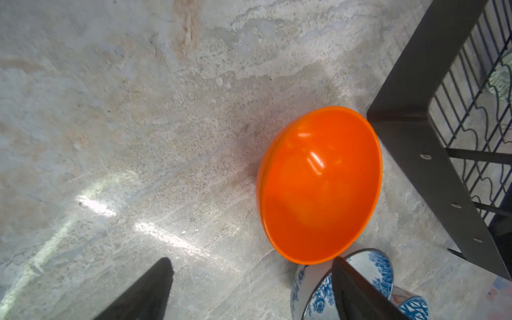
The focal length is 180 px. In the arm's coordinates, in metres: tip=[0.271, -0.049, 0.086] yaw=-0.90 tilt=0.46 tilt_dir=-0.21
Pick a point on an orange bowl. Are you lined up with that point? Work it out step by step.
Orange bowl: at (319, 188)
Spot straight below the gripper: (219, 209)
Gap right in the image ≈ 0.092 m
Gap up in the image ≈ 0.015 m
Image right, in the arm's axes = (cos(yaw), sin(yaw)) = (cos(-0.90), sin(-0.90)) = (0.622, -0.783)
Image up, in the arm's axes = (-sin(yaw), cos(yaw)) = (0.783, 0.622)
Move = gap right * image right + gap up * image up = 0.092 * (0.622, -0.783) + 0.015 * (0.783, 0.622) = (0.069, -0.063) m
Target = tip + move = (0.271, -0.049) + (0.069, -0.063) = (0.340, -0.112) m
Distance to move = sqrt(0.069^2 + (-0.063)^2) = 0.093 m
Lined up (within 0.02 m)? 0.093 >= 0.02, so no
